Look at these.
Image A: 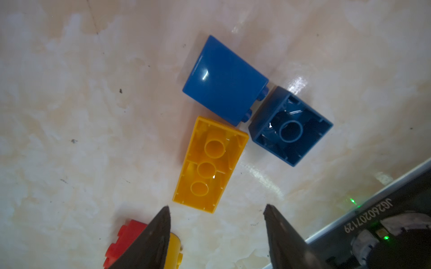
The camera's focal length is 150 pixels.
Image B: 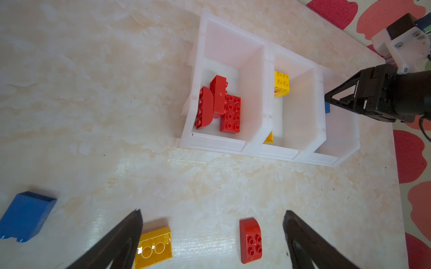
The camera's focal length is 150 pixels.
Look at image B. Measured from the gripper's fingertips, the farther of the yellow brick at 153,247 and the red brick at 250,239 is the red brick.
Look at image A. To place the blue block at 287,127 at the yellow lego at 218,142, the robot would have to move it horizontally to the left in the image.
